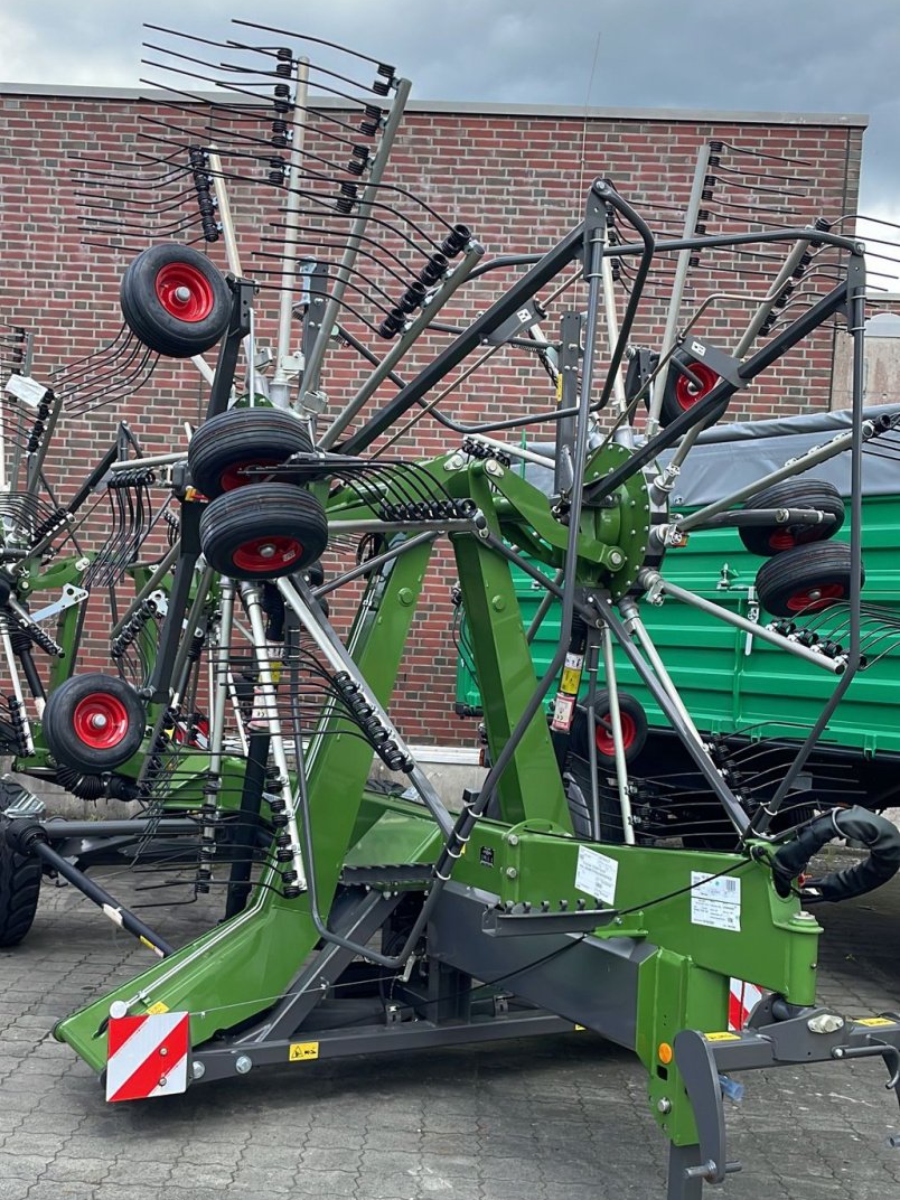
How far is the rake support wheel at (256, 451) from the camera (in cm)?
424.6
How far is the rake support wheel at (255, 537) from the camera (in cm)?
408.2
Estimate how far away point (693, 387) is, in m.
4.891
